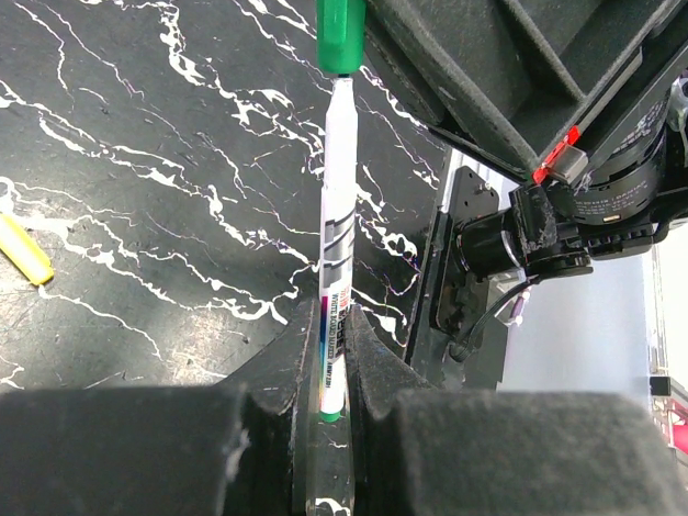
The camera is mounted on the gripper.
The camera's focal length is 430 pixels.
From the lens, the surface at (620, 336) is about 0.65 meters away.
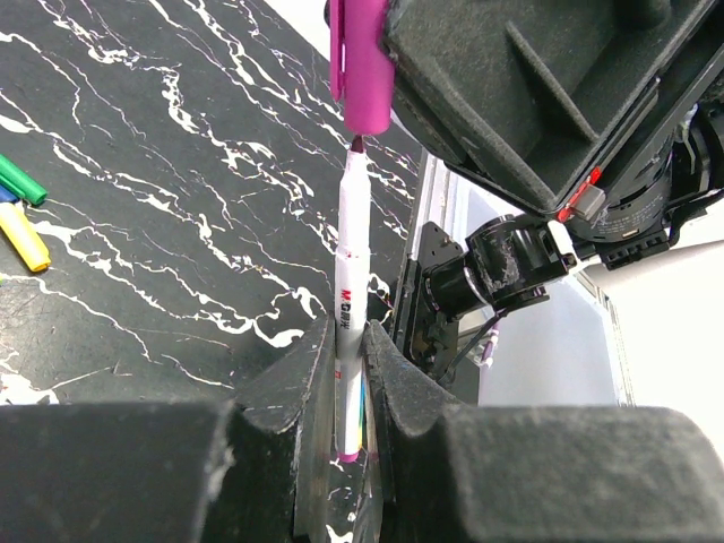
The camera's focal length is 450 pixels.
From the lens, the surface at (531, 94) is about 0.12 meters away.
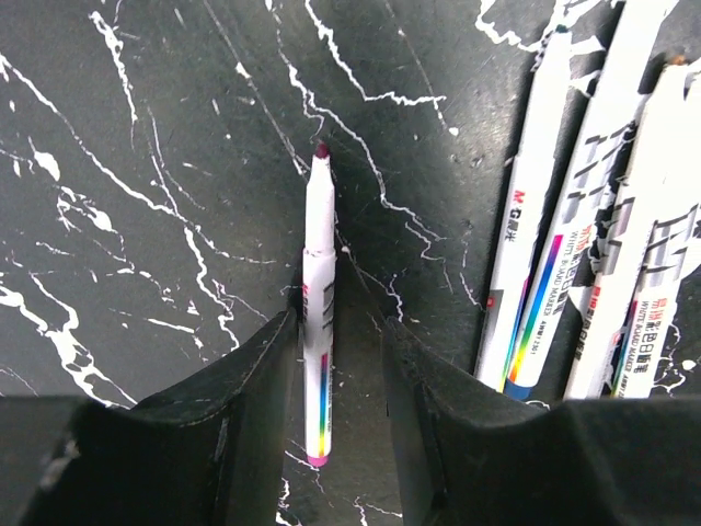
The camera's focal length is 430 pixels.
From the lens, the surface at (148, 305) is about 0.15 meters away.
